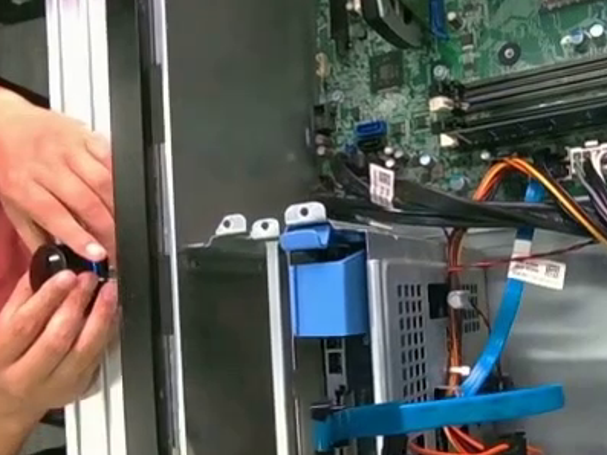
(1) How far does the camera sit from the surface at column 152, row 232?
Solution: Around 0.244 metres.
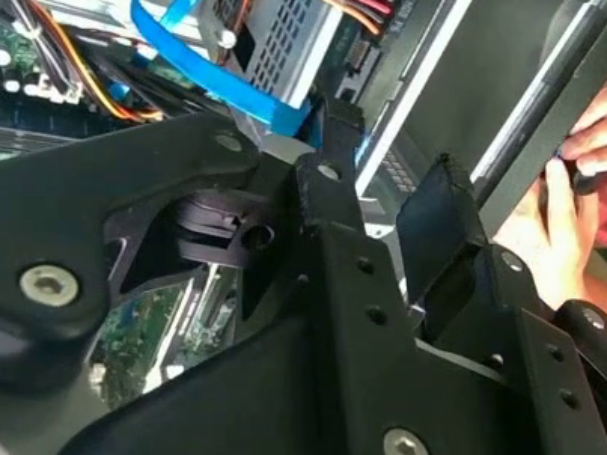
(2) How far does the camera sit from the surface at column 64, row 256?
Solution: Around 0.072 metres.
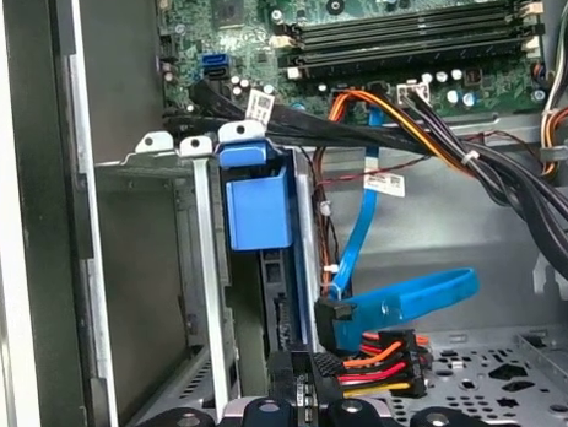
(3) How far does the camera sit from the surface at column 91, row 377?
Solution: Around 0.181 metres.
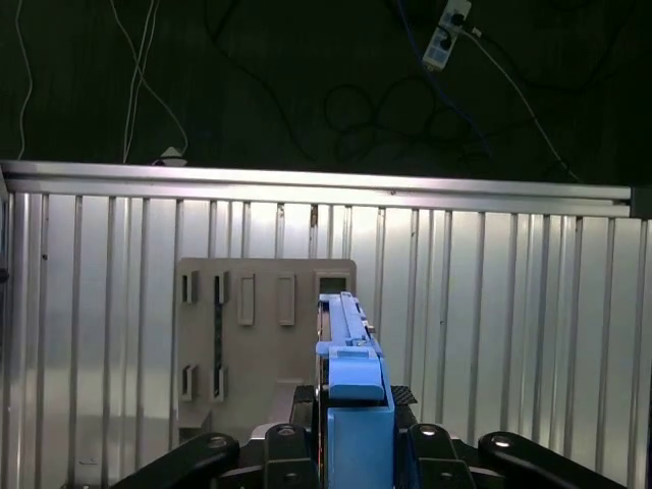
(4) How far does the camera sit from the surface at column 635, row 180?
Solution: Around 1.341 metres.
